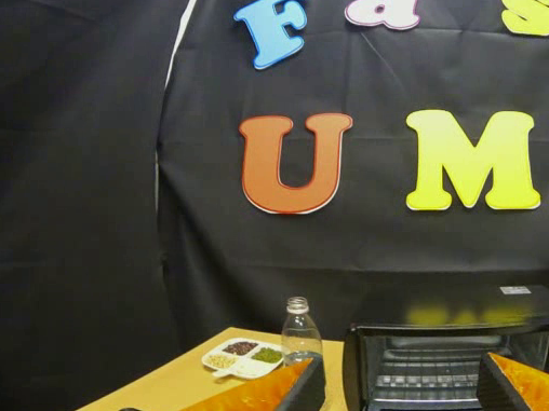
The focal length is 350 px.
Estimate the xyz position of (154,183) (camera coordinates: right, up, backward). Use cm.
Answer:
(-35.6, 6.9, -96.0)

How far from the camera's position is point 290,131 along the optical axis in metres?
0.921

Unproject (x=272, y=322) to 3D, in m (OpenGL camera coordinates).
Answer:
(-0.022, -0.349, -0.887)

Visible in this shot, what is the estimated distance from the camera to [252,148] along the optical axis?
94.8 centimetres

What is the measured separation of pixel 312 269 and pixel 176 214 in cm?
44.0

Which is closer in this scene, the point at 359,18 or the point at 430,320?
the point at 430,320

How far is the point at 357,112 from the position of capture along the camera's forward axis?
0.856m

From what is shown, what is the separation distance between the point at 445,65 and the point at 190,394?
103.3 cm

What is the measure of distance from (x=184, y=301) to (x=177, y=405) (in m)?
0.524

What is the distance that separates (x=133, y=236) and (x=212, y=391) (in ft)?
1.732

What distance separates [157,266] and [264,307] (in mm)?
335

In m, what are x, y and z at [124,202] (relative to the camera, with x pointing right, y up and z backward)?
(-0.417, 0.012, -0.880)

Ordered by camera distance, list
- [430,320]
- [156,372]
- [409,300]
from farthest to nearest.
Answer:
[156,372]
[409,300]
[430,320]

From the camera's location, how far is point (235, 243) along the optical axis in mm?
936

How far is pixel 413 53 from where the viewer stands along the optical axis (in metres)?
0.812

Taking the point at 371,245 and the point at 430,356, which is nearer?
the point at 430,356

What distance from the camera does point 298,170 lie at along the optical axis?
2.953 feet

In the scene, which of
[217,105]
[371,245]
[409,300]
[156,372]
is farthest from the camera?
[217,105]

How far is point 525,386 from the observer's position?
80mm

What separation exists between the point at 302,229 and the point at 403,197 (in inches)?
10.65

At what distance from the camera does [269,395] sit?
0.351ft

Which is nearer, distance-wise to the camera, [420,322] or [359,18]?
[420,322]

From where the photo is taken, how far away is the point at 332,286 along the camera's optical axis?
834 millimetres
